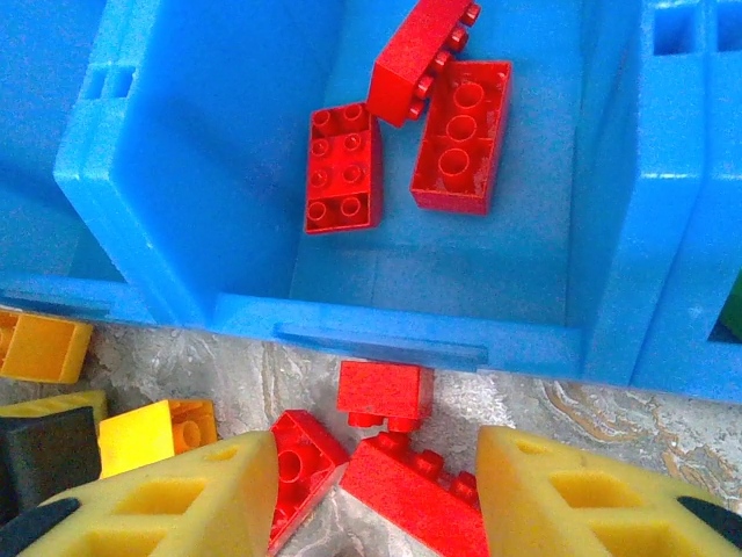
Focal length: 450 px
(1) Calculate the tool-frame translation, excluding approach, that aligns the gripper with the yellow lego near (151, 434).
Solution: left by 9.7 centimetres, then down by 7.2 centimetres
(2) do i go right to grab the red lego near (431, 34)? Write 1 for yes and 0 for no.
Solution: 1
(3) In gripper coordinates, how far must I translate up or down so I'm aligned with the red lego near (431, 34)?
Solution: up by 8.4 centimetres
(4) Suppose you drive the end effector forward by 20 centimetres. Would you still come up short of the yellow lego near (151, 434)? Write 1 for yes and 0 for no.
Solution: 0
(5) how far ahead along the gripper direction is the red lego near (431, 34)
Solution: 14.5 centimetres
